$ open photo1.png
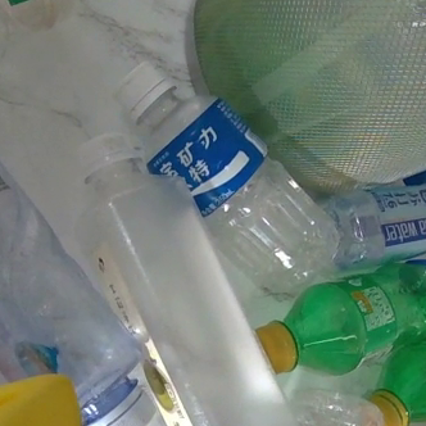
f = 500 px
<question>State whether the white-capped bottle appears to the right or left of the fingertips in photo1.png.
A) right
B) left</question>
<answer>B</answer>
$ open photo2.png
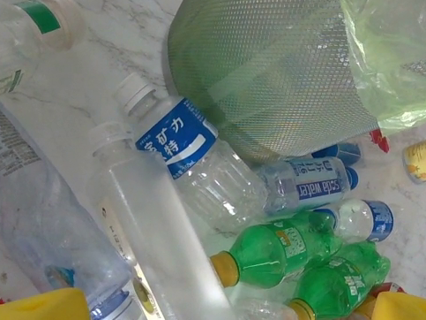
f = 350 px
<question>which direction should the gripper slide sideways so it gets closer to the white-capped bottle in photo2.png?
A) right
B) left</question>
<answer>B</answer>
